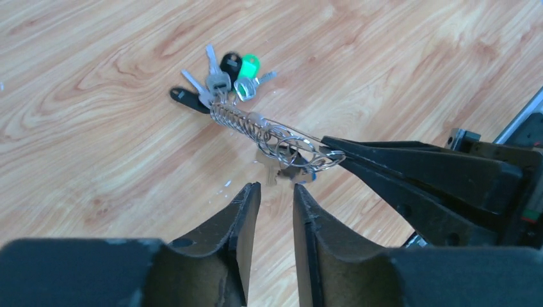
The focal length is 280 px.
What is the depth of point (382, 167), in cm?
17.5
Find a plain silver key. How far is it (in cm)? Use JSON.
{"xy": [206, 97], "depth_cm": 29.0}
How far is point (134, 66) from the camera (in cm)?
27.6
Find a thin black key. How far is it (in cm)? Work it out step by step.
Pixel: (182, 95)
Edges: (170, 90), (204, 105)
Size in the image = √((204 - 170)² + (105 - 90)²) = 37 px
Physical size ≈ 3.7 cm
Depth = focal length · physical size / size in the image = 280 · 3.7 / 37 = 28.0 cm
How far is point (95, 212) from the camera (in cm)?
26.2
